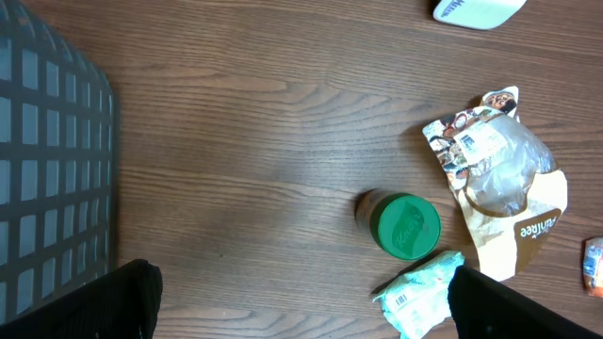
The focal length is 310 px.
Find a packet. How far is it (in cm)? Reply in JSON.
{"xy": [507, 183], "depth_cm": 35.8}
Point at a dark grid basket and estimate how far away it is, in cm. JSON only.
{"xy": [59, 109], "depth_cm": 22.2}
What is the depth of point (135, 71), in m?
0.356
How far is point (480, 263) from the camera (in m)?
0.346
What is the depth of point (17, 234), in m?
0.185
